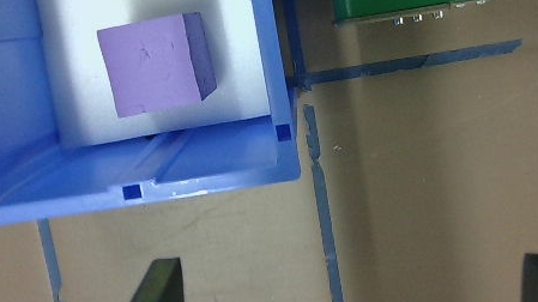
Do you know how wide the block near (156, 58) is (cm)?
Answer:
7.2
